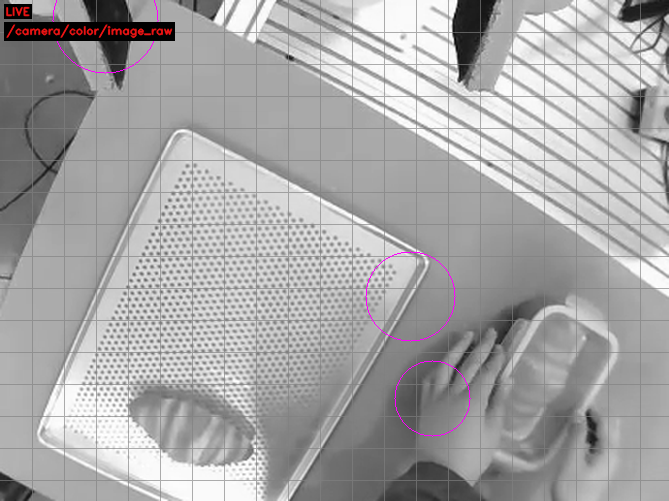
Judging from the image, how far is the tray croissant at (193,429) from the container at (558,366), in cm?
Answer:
42.9 cm.
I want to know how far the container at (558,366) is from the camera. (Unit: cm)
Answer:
66.1 cm.
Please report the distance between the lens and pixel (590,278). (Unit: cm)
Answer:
68.2 cm.
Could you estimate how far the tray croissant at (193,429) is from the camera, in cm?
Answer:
60.0 cm.
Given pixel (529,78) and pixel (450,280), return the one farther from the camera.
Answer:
Pixel (529,78).
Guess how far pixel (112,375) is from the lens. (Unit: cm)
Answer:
62.2 cm.
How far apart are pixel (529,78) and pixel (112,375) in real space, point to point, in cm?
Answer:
66.8 cm.
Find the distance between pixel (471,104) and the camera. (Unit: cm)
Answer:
76.5 cm.
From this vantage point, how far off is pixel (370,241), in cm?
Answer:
63.4 cm.
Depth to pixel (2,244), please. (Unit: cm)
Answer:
141.9 cm.
